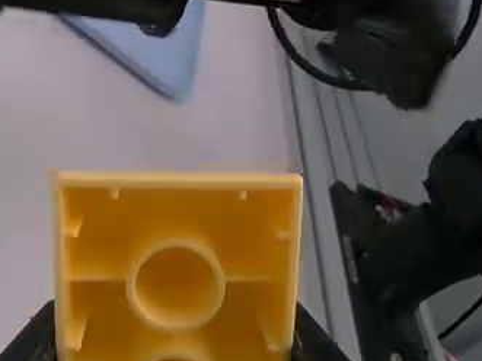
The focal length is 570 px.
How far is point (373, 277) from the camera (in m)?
0.481
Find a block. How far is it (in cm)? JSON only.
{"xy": [175, 265], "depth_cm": 8.1}
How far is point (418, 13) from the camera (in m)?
0.096
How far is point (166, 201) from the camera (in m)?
0.078
